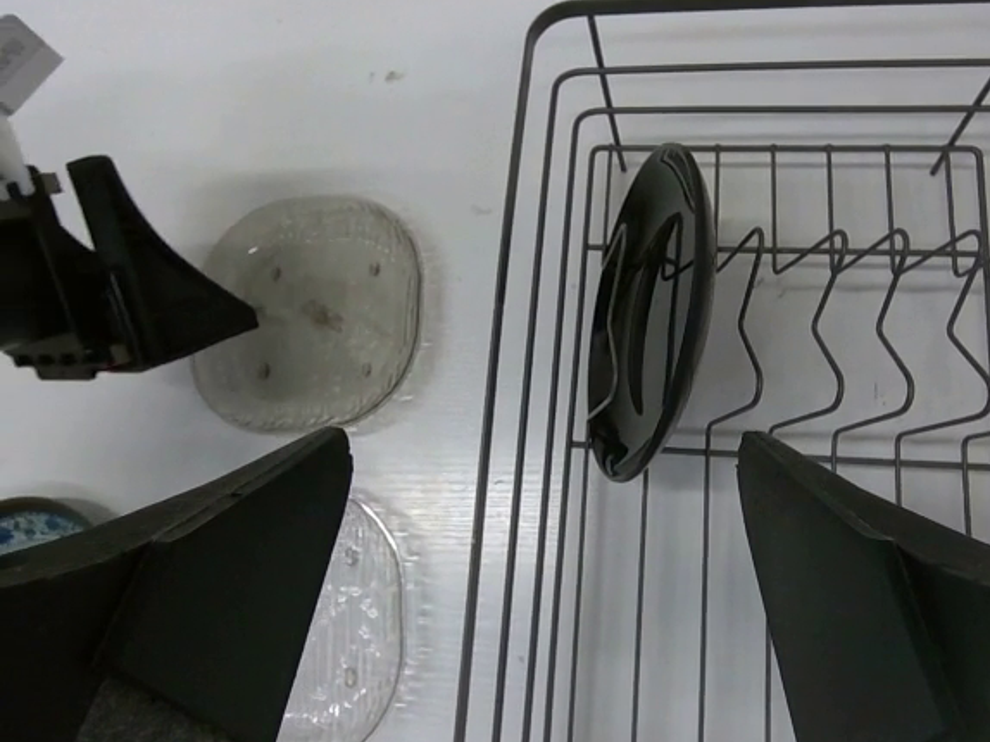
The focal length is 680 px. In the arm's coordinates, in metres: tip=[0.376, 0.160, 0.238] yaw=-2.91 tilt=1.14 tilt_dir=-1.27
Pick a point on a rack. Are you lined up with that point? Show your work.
Rack: at (899, 328)
Spot straight below the gripper: (627, 504)
Offset right in the picture: about 0.148 m
Offset up in the picture: about 0.091 m
Picture right, in the arm's axes = (cos(yaw), sin(yaw)) = (cos(-2.91), sin(-2.91)) = (-0.973, -0.230)
Picture up, in the arm's axes = (-sin(yaw), cos(yaw)) = (0.230, -0.973)
Move = offset right * picture right + offset up * picture up = 0.148 * (-0.973, -0.230) + 0.091 * (0.230, -0.973) = (-0.123, -0.123) m
Target = tip + move = (0.376, 0.160) + (-0.123, -0.123) = (0.253, 0.037) m
Length of the move = sqrt((-0.123)^2 + (-0.123)^2) = 0.174 m
Lined up (within 0.02 m)? 0.174 >= 0.02, so no
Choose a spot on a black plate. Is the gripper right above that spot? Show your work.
Black plate: at (652, 304)
Spot straight below the gripper: (627, 504)
Offset right in the picture: about 0.022 m
Offset up in the picture: about 0.074 m
Picture right, in the arm's axes = (cos(yaw), sin(yaw)) = (cos(-2.91), sin(-2.91)) = (-0.973, -0.230)
Picture up, in the arm's axes = (-sin(yaw), cos(yaw)) = (0.230, -0.973)
Move = offset right * picture right + offset up * picture up = 0.022 * (-0.973, -0.230) + 0.074 * (0.230, -0.973) = (-0.004, -0.077) m
Target = tip + move = (0.376, 0.160) + (-0.004, -0.077) = (0.372, 0.083) m
Length of the move = sqrt((-0.004)^2 + (-0.077)^2) = 0.077 m
Lined up (within 0.02 m)? 0.077 >= 0.02, so no
